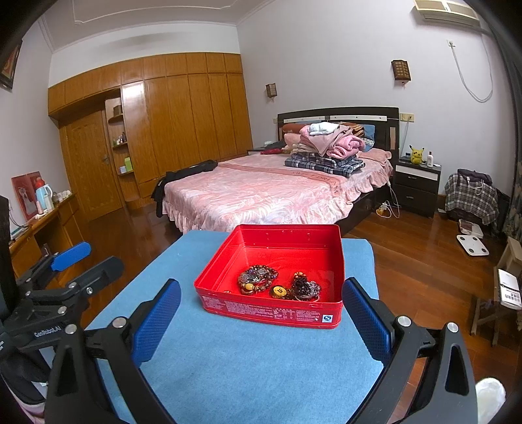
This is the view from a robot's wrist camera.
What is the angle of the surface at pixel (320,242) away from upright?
1 deg

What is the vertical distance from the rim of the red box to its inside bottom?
6.4 cm

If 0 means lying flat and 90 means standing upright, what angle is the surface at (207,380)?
0 deg

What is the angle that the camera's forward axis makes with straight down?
67 deg

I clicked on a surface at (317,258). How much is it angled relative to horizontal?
4 deg

